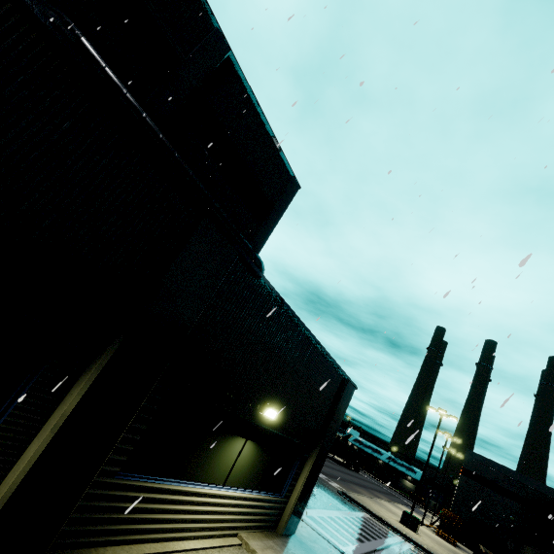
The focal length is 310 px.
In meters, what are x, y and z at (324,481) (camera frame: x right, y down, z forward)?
(4.02, 17.53, 26.35)

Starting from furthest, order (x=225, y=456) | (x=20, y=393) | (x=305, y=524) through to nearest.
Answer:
(x=305, y=524) > (x=225, y=456) > (x=20, y=393)

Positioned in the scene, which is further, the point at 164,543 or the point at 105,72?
the point at 105,72

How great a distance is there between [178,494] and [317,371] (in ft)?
15.5

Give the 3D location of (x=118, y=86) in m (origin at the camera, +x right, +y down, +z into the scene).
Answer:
(-5.04, -6.04, 9.89)

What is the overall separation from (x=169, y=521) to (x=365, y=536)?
14843 millimetres

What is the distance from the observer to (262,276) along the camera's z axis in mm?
6064

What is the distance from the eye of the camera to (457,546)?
109ft

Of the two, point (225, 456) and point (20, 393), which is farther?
point (225, 456)

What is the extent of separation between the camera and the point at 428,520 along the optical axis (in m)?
45.7

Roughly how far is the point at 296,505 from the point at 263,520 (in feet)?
4.48

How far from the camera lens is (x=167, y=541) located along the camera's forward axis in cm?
576

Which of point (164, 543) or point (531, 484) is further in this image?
point (531, 484)

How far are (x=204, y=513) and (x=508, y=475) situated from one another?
50.1m

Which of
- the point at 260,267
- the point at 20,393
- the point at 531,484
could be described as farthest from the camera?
the point at 531,484

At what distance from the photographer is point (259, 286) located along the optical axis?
21.2ft

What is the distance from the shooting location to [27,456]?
363 centimetres

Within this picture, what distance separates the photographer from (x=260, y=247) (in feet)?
58.4

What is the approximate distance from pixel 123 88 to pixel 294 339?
31.6 feet

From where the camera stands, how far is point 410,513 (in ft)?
83.6

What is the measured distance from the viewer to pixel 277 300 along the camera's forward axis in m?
6.81

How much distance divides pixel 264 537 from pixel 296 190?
16.7 metres

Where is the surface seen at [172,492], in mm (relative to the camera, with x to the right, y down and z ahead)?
(-1921, 3963, 5624)
